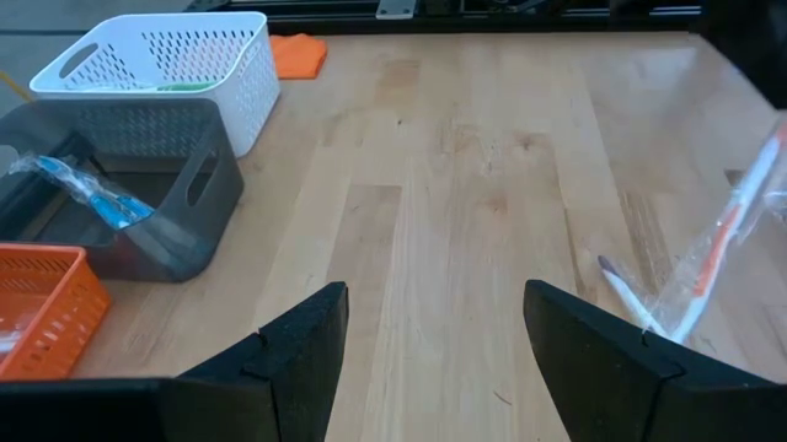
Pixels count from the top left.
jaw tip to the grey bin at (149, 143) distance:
38 centimeters
